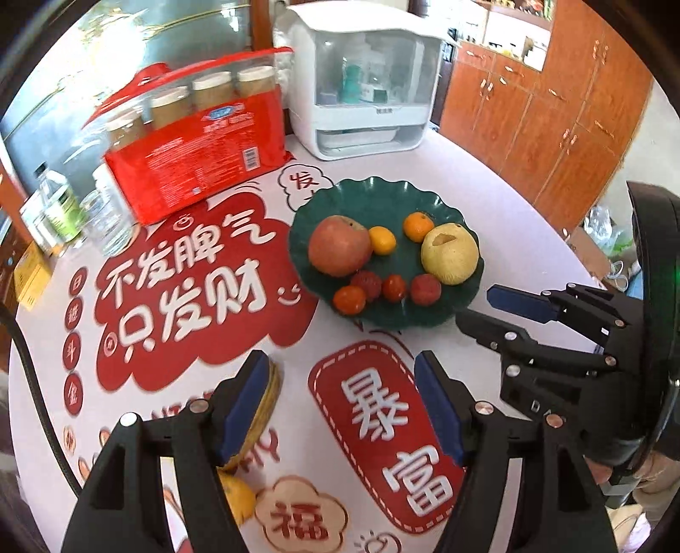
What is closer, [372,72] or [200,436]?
[200,436]

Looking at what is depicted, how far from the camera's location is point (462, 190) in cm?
41.5

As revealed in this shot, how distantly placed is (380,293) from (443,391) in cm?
18.3

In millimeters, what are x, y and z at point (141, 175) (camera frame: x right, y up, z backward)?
(-278, 159, -265)

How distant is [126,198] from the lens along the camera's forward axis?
0.937ft

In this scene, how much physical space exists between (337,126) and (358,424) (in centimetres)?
41.0

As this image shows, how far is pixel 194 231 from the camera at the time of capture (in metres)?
0.337

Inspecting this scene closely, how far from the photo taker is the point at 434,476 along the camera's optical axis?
18.7 centimetres

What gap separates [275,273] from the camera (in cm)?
30.1

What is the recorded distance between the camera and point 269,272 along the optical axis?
30.2 centimetres

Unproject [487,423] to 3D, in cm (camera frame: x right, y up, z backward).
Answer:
(4.7, -4.3, -6.5)

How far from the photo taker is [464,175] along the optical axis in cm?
44.5

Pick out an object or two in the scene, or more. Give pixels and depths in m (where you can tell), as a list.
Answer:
- dark green scalloped plate [383, 200]: 0.360 m
- yellow pear [449, 254]: 0.255 m
- brown-spotted banana [266, 404]
- orange fruit [238, 494]: 0.145 m
- red apple [339, 246]: 0.256 m

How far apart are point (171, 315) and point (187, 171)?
0.212 m

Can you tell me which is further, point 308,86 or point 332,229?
point 308,86

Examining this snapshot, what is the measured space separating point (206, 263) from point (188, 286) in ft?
0.125

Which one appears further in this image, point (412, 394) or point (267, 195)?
point (267, 195)

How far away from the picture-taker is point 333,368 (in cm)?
24.5
